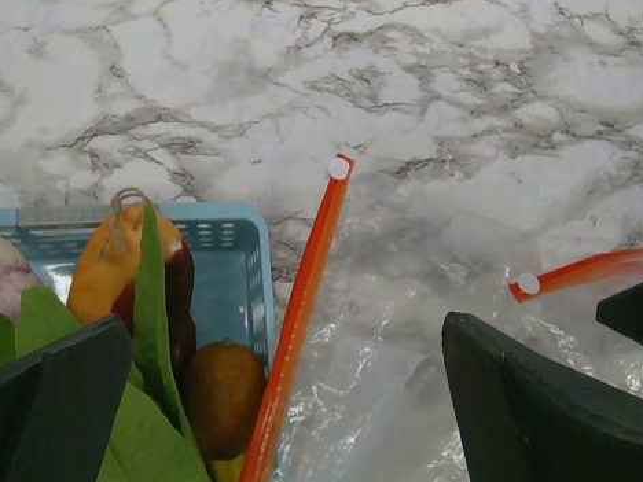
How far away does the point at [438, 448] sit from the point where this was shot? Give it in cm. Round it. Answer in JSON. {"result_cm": 40}
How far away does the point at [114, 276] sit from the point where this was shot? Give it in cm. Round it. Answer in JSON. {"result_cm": 30}
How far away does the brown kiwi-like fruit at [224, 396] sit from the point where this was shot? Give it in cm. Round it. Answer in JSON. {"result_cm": 29}
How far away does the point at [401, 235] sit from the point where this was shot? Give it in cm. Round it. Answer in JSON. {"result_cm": 43}
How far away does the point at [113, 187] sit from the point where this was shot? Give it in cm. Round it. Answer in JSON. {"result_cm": 40}
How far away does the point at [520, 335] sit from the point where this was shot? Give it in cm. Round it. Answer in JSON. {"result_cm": 44}
